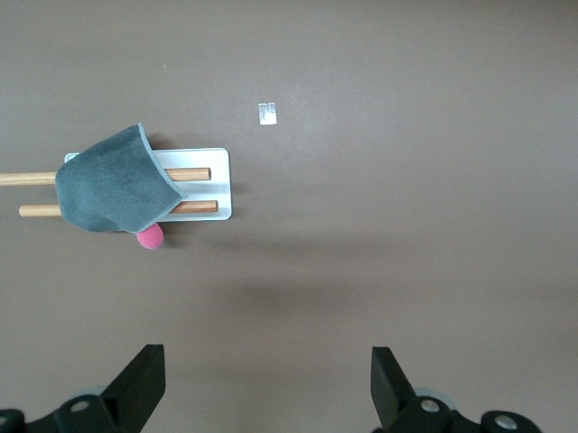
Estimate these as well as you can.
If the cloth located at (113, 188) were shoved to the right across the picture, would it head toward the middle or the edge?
the middle
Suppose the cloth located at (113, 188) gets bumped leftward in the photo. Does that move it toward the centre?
no
